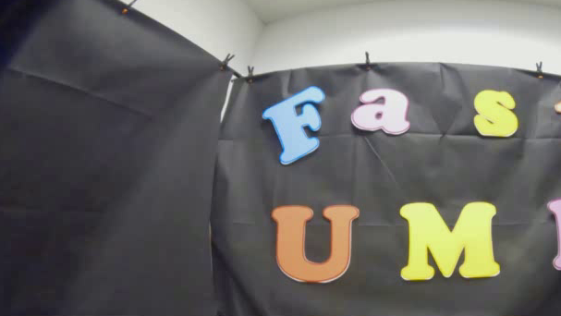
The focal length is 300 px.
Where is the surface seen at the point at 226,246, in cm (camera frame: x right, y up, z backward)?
(-22.7, -37.2, -114.3)

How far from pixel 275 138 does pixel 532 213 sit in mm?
1087

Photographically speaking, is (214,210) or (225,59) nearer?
(214,210)

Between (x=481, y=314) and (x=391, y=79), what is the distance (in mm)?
1160

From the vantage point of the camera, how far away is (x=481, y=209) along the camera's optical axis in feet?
2.83

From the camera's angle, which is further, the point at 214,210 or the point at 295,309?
the point at 214,210

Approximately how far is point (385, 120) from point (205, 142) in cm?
75.0

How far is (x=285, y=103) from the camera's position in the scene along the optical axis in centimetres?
139.6

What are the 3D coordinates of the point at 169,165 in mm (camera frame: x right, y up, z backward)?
(-440, -7, -1135)

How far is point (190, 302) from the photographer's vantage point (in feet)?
3.24

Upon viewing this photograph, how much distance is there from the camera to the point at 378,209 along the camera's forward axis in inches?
39.59

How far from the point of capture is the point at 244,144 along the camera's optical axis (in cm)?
134.5

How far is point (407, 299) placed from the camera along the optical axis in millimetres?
813

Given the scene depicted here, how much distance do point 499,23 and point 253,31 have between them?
1.84 metres

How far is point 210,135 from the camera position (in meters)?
1.31

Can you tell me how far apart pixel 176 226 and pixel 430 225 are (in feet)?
3.02

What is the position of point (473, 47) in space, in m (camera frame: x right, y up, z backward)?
(1.006, 0.831, -1.432)

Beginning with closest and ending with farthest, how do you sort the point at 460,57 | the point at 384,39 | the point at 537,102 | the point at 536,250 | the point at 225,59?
the point at 536,250
the point at 537,102
the point at 460,57
the point at 225,59
the point at 384,39

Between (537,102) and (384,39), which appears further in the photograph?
(384,39)

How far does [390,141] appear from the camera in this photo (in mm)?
1114

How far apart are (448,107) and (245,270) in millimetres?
1090

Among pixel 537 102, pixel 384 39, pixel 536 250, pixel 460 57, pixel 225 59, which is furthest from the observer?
pixel 384 39

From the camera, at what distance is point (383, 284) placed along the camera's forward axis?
86.9 centimetres
